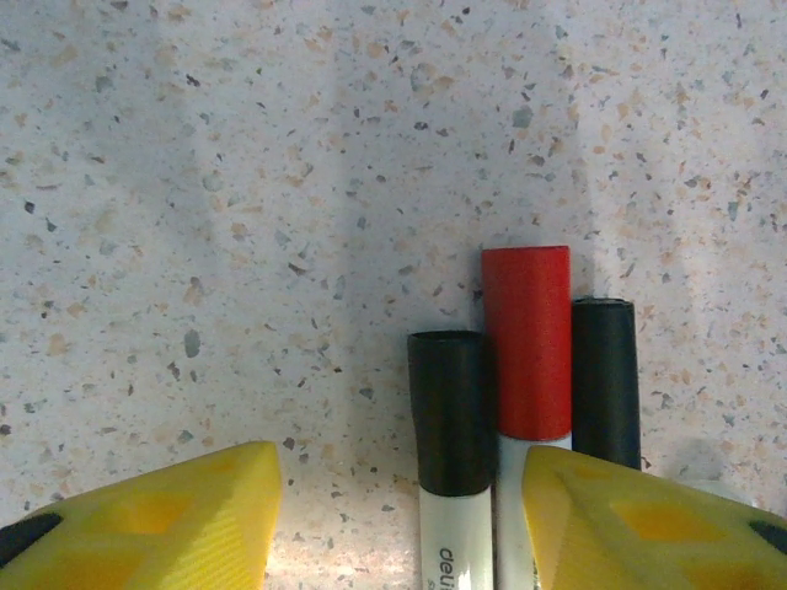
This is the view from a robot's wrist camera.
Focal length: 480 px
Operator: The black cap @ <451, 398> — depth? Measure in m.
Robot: 0.091 metres
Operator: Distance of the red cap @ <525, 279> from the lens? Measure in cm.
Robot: 9.1 centimetres
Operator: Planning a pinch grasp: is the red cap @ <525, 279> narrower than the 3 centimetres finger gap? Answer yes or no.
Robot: Yes
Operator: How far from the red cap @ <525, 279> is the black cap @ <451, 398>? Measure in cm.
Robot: 2.7 centimetres
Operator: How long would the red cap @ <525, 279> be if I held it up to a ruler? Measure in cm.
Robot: 3.7 centimetres
